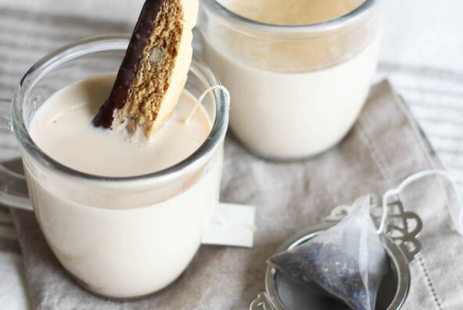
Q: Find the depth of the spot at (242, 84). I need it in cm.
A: About 40.0 centimetres
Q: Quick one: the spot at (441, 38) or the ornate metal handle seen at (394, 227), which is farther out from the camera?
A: The spot at (441, 38)
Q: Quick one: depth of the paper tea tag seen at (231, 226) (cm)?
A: About 39.8 centimetres
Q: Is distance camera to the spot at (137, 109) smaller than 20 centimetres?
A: No
